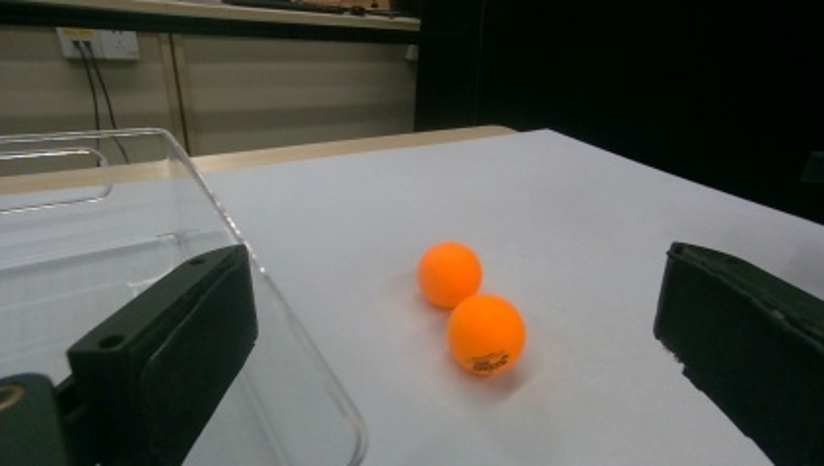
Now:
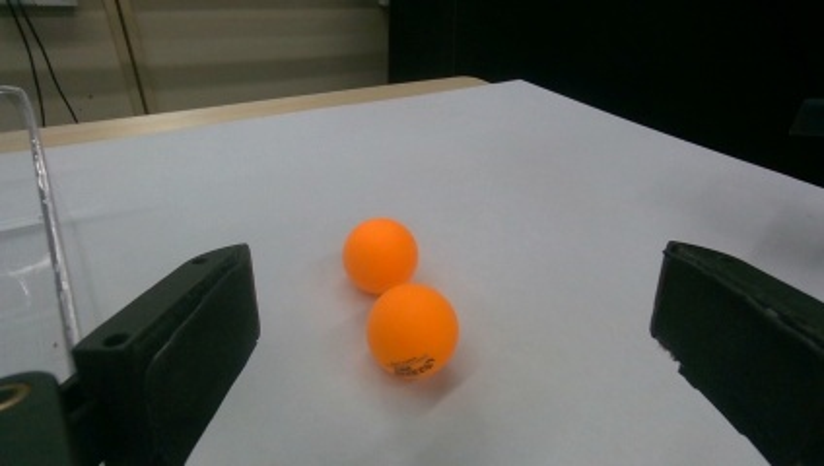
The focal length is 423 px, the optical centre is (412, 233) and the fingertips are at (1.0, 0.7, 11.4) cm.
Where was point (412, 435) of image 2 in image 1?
[490, 421]
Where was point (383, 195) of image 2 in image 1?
[438, 226]
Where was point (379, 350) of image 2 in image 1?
[459, 348]
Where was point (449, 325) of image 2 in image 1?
[518, 328]
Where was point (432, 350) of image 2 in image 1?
[506, 348]
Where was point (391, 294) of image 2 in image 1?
[467, 302]
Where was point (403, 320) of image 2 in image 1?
[480, 322]
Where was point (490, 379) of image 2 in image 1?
[551, 380]
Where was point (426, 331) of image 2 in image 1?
[500, 331]
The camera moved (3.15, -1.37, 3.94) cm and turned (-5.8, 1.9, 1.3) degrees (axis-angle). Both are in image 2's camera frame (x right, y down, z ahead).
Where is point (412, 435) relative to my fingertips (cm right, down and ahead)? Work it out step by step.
Match in image 1: (490, 421)
Lens distortion: small
Corrected for the turn = (490, 421) rotated by (5.8, -1.9, -1.3) degrees = (476, 369)
Disparity in y = 369 - 435 = -66 px
Pixels from centre = 369 - 233 = 136 px
Depth = (focal length * move down - pixels from centre * move ahead) / disparity = (423 * (-1.37) - 136 * 3.94) / (-66) = (-579.51 - 535.84) / (-66) = -1115.35 / (-66) = 16.9 cm
Right of the camera = (x - centre x) * depth / focal length = (412 - 412) * 16.9 / 423 = 0.0 cm
Down from the camera = (y - centre y) * depth / focal length = (435 - 233) * 16.9 / 423 = 8.1 cm
From the fingertips = (right, down, depth) - fingertips = (0.0, 8.1, 16.9) - (1.0, 0.7, 11.4) = (-1.0, 7.4, 5.5) cm
If I closed now, would that point be between the fingertips? no
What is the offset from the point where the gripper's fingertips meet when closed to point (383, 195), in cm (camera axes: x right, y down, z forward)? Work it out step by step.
Match in image 1: (438, 226)
Lens distortion: small
Corrected for the turn = (438, 226) rotated by (5.8, -1.9, -1.3) degrees = (423, 183)
Disparity in x = 423 - 383 = 40 px
Pixels from centre = 423 - 412 = 11 px
Depth = (focal length * move right - pixels from centre * move ahead) / disparity = (423 * 3.15 - 11 * 3.94) / 40 = (1332.45 - 43.34) / 40 = 1289.11 / 40 = 32.2 cm
Right of the camera = (x - centre x) * depth / focal length = (383 - 412) * 32.2 / 423 = -2.2 cm
Down from the camera = (y - centre y) * depth / focal length = (195 - 233) * 32.2 / 423 = -2.9 cm
From the fingertips = (right, down, depth) - fingertips = (-2.2, -2.9, 32.2) - (1.0, 0.7, 11.4) = (-3.2, -3.6, 20.8) cm
If I closed now, would that point be between the fingertips? no
